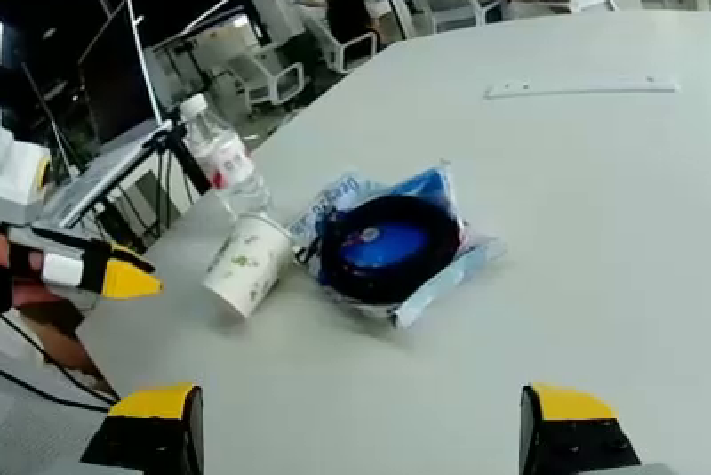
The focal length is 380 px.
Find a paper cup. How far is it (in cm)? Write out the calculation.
Pixel: (246, 269)
Opposite edges: (224, 301), (274, 223)
Span in the image = √((274 - 224)² + (301 - 223)²) = 93 px
Real span ≈ 8.1 cm
Distance from the camera = focal length · real span / span in the image = 380 · 8.1 / 93 = 33.1 cm
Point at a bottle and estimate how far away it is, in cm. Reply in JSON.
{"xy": [217, 148], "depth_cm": 40.3}
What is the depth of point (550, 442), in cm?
7.1
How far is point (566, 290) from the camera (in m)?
0.216
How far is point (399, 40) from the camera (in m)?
3.588
